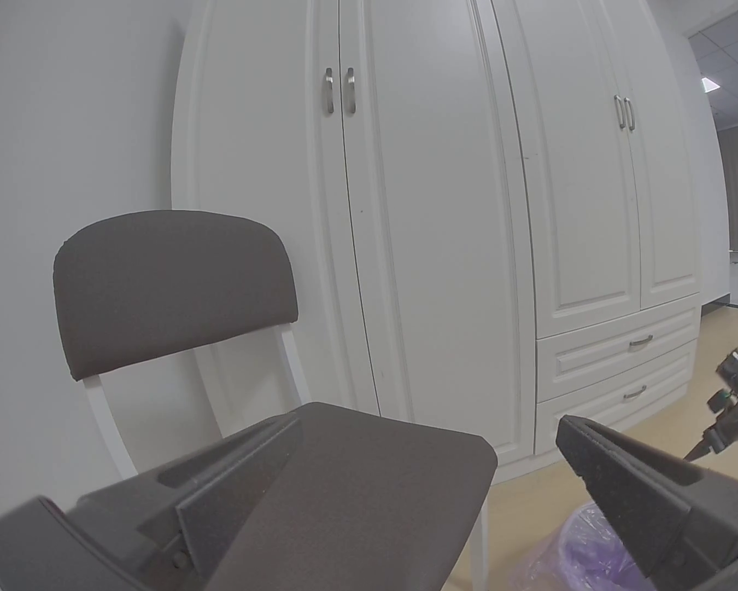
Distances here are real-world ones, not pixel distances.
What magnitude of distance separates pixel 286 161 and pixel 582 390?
94.5cm

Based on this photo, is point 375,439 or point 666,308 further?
point 666,308

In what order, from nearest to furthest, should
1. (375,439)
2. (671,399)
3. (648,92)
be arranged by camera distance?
1. (375,439)
2. (648,92)
3. (671,399)

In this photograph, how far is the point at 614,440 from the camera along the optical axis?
5.5 cm

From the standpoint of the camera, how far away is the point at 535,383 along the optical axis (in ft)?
2.060

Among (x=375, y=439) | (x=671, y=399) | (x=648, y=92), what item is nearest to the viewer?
(x=375, y=439)

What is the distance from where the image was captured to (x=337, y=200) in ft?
1.843

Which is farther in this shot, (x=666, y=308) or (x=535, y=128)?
(x=666, y=308)

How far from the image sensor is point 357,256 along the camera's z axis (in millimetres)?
580

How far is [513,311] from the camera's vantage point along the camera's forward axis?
0.598 meters

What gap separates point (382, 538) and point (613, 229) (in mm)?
832

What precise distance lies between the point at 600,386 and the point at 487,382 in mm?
388

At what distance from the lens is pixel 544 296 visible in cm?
59.3

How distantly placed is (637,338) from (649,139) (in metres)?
0.631

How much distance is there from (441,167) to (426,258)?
198 mm

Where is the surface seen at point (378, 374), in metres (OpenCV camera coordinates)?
(0.017, 0.173, 0.618)

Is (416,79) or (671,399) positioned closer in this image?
(416,79)

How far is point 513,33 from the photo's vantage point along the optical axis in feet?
1.600

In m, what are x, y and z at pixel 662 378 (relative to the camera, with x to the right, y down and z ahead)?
(0.997, 0.316, 0.638)

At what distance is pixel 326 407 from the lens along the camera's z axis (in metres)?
0.509

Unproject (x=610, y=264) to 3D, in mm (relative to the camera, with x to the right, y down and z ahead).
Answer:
(637, -78, 581)

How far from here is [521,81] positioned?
51.1cm

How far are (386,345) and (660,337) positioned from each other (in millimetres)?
897
